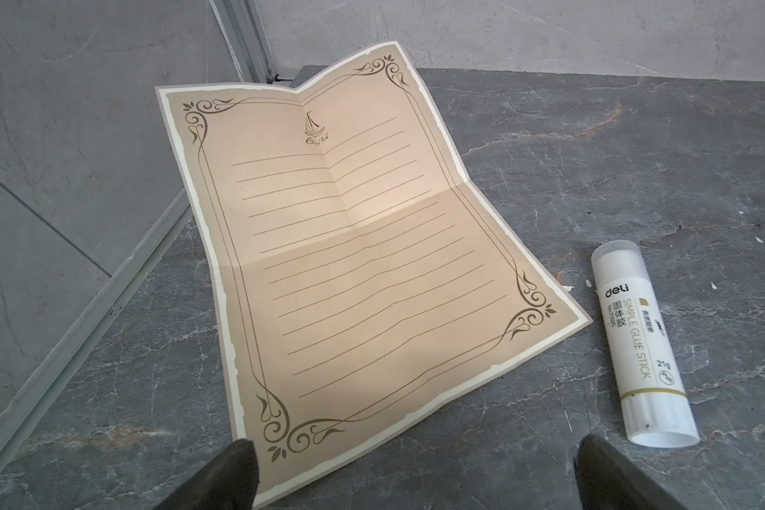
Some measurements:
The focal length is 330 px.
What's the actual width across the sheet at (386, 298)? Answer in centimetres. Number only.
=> 19
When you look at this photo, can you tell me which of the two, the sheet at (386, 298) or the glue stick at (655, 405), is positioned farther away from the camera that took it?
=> sheet
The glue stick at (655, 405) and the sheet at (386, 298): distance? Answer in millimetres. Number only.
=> 137
